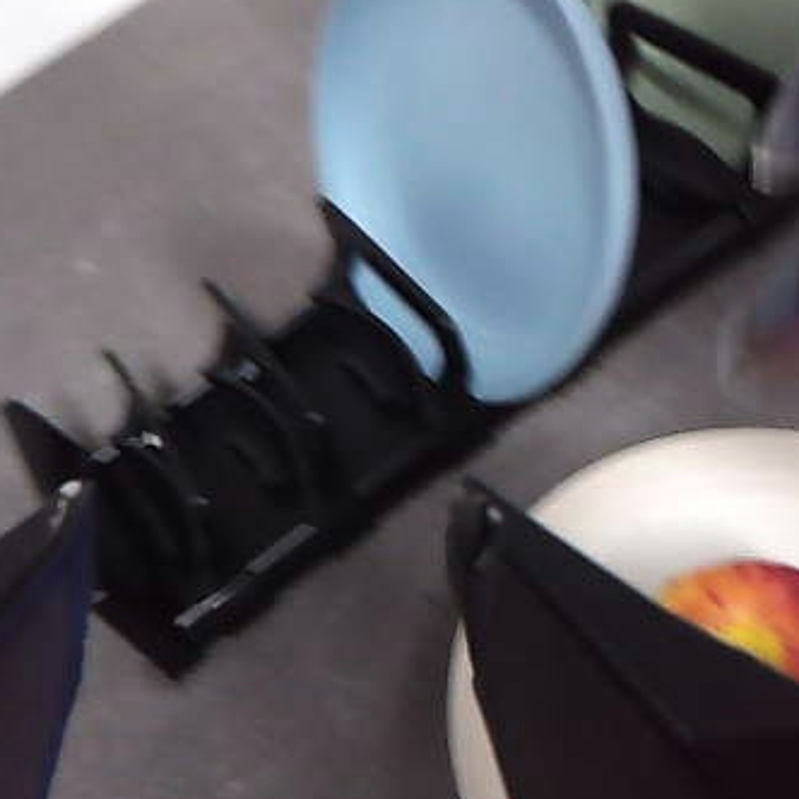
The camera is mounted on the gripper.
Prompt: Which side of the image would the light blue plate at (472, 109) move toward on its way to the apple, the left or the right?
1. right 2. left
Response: 1.

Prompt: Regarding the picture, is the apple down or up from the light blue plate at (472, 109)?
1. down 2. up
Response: 1.

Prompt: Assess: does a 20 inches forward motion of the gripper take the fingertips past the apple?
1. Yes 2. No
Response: 1.

